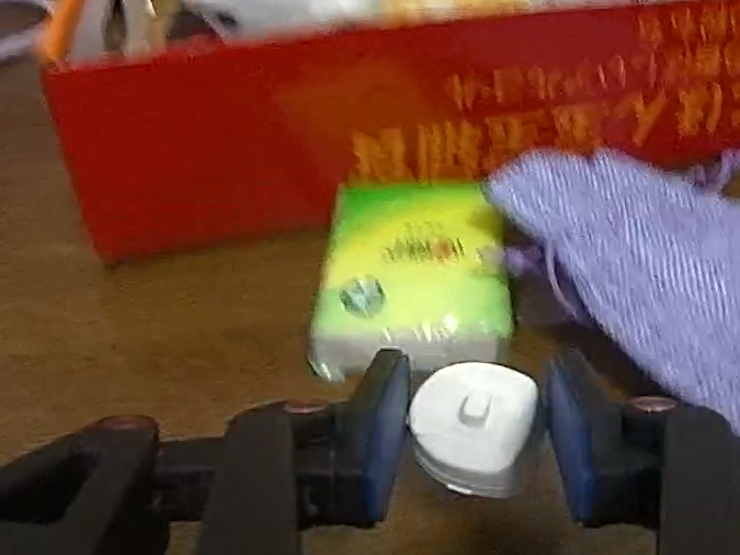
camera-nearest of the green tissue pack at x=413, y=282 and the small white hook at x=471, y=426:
the small white hook
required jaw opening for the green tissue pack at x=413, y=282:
50 millimeters
